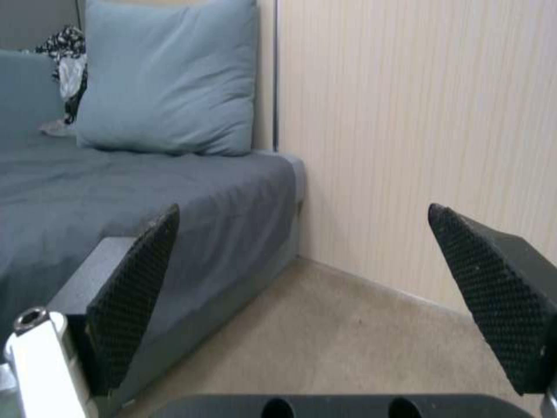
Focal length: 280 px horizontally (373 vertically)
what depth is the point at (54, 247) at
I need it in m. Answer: Approx. 0.368 metres.
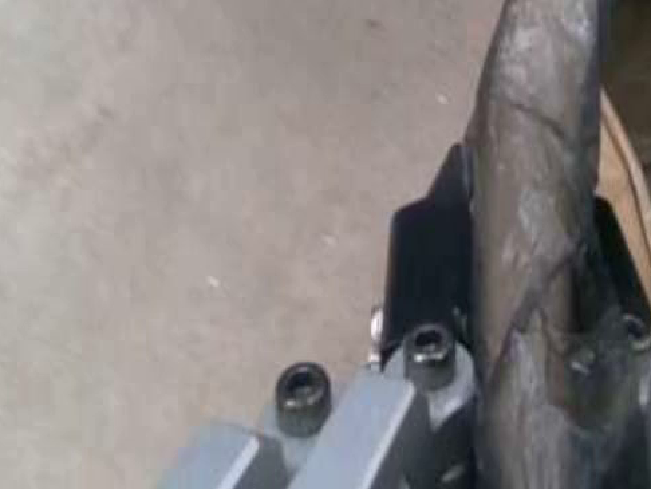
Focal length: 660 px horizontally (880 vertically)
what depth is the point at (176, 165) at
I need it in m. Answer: Approx. 0.407 metres.
